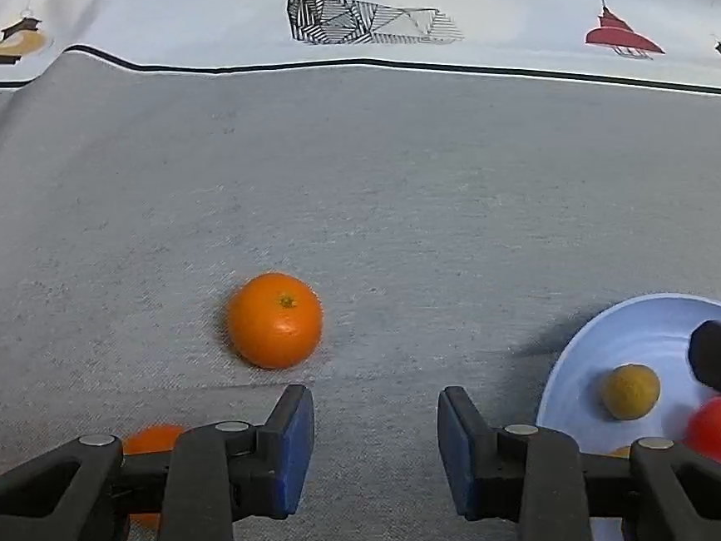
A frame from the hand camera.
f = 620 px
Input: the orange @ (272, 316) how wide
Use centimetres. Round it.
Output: 4 cm
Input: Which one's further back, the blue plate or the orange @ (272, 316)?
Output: The blue plate
